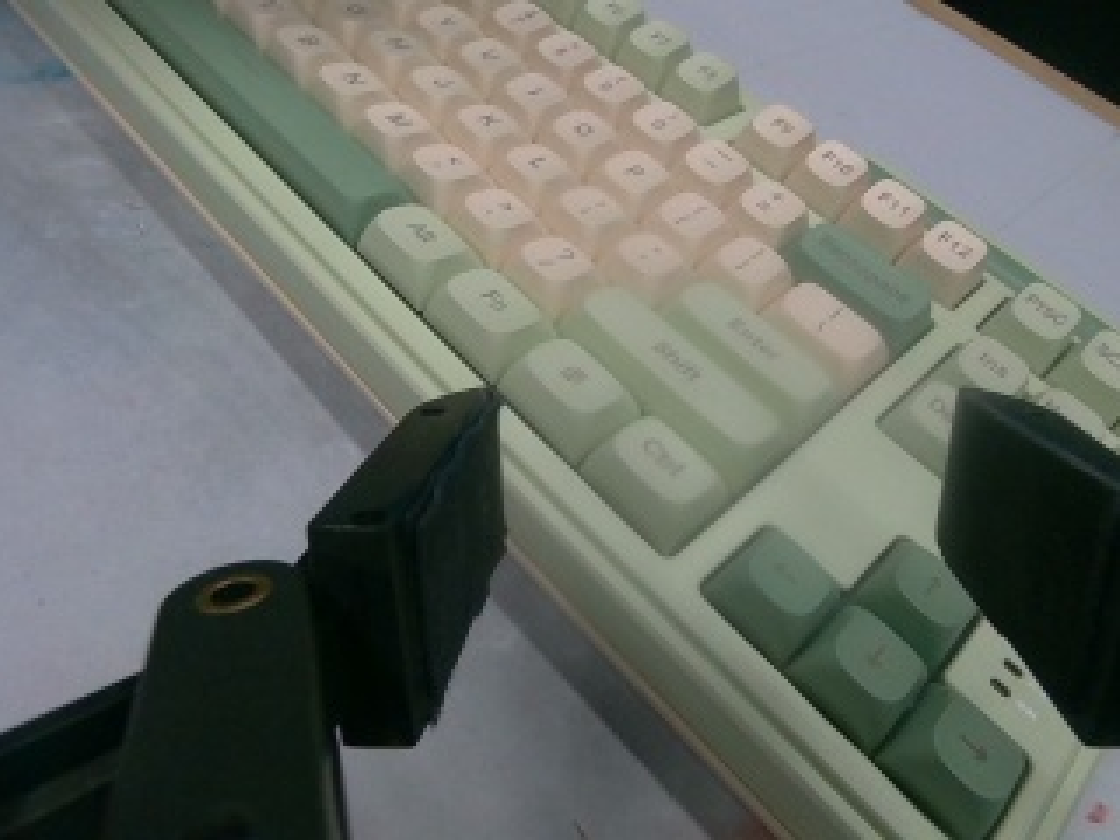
Tell me whether the Ctrl key @ <645, 470> needs to go down or up in the image to reach the green spacebar @ <313, 152>.
Answer: up
Would you say the Ctrl key @ <645, 470> is wider than 10 millimeters? Return a boolean.
Answer: true
Moving the Ctrl key @ <645, 470> toward the green spacebar @ <313, 152>: is that a move to the left or to the right in this view?
Answer: left
Which is it in the photo: is the green spacebar @ <313, 152> to the left or to the right of the keyboard @ <509, 183>?
Answer: left
quick one: in the image, would the Ctrl key @ <645, 470> go down or up to get to the keyboard @ <509, 183>?
Answer: up
